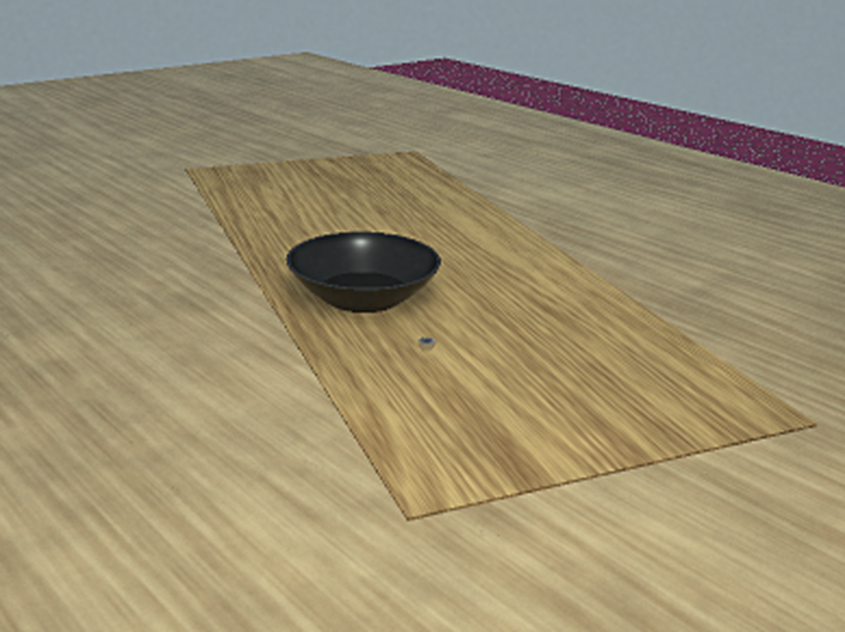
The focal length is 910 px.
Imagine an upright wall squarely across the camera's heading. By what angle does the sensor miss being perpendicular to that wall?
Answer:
65°.
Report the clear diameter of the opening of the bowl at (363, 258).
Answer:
11 centimeters.
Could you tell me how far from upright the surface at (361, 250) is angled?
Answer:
41°.
